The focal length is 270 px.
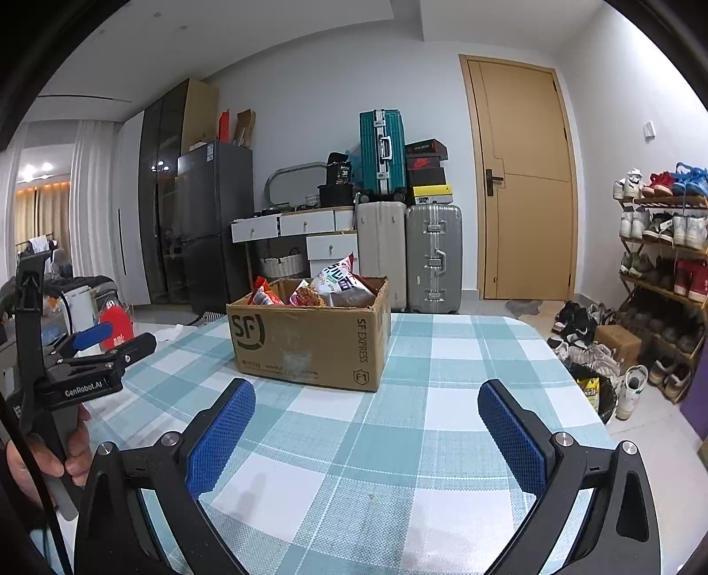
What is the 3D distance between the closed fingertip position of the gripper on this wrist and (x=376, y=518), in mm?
139

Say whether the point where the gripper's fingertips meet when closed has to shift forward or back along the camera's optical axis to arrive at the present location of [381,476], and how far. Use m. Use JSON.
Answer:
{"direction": "forward", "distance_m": 0.085}

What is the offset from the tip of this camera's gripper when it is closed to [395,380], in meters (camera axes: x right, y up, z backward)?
(0.040, -0.068, -0.244)

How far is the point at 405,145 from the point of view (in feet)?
6.42

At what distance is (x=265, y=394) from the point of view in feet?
1.12

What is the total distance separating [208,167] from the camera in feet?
6.37

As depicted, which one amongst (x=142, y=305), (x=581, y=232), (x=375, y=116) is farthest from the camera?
(x=142, y=305)

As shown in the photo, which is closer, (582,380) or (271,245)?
(582,380)

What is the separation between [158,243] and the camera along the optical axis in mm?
2387

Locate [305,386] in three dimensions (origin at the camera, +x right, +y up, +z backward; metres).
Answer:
(-0.085, -0.111, -0.362)

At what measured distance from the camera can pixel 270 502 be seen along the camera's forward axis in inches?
7.07

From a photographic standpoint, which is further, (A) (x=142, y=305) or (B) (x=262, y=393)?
(A) (x=142, y=305)

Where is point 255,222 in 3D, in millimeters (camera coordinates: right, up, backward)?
(-937, 709, -2082)

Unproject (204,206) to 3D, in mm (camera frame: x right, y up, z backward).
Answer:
(-1500, 931, -2070)

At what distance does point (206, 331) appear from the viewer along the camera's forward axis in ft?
1.87

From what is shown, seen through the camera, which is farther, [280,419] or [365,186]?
[365,186]

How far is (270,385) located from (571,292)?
118.01 inches

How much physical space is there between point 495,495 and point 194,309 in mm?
3030

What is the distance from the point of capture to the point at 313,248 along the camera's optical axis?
7.033ft

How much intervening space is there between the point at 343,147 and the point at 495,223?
162.7 cm

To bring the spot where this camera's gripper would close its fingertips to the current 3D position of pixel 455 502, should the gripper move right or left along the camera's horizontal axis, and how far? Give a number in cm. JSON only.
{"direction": "right", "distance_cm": 7.4}

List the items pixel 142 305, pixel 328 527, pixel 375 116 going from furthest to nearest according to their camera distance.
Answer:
pixel 142 305, pixel 375 116, pixel 328 527

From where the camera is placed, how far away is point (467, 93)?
78.28 inches

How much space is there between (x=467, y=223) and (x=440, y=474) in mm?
2545

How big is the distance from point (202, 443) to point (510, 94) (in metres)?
3.30

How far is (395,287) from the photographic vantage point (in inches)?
84.11

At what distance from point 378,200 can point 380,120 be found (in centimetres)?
69.8
